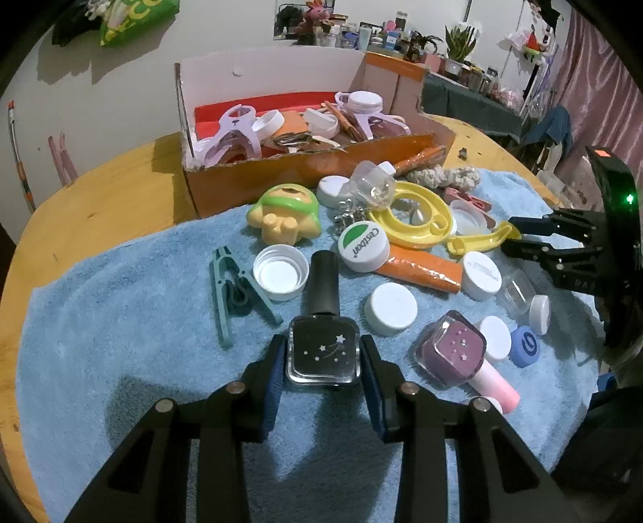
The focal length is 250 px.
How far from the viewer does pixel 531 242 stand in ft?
0.533

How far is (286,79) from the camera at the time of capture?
261 millimetres

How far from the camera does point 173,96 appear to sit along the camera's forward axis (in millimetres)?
224

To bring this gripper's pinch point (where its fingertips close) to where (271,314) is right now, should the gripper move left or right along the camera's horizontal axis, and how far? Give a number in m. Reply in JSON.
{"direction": "left", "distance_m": 0.026}

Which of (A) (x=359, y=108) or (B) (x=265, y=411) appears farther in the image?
(A) (x=359, y=108)

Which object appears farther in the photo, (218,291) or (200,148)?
(200,148)

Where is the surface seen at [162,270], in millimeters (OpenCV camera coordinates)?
(-106, -6, 140)

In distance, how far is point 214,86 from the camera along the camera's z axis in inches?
8.77

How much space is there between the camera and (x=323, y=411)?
109 mm

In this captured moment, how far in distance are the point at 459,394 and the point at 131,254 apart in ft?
0.781

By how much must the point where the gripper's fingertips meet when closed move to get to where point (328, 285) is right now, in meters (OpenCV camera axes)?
(0.004, -0.032, 0.002)

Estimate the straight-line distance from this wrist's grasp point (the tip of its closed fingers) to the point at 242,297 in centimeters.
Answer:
5.1

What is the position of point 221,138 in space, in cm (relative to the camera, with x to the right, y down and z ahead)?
(-8.6, -12.0, 17.1)

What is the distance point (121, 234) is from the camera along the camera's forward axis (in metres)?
0.161

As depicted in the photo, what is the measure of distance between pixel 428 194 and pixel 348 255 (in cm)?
9.9

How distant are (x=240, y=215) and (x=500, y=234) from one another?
0.733 feet

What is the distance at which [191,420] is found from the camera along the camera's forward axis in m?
0.063

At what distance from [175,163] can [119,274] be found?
0.156 meters

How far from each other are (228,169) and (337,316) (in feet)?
0.376

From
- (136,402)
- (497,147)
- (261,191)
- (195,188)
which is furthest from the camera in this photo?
(497,147)

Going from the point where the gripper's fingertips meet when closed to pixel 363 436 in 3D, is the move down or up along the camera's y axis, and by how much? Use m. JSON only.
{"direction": "down", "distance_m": 0.043}

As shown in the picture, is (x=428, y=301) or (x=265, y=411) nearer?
(x=265, y=411)

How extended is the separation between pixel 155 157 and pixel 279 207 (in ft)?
0.771

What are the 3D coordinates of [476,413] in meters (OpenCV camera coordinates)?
(0.050, 0.043, 0.059)

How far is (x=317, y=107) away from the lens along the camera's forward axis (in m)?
0.313

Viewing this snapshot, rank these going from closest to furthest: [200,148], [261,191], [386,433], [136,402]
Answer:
1. [386,433]
2. [136,402]
3. [261,191]
4. [200,148]

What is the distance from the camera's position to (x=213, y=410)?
0.064m
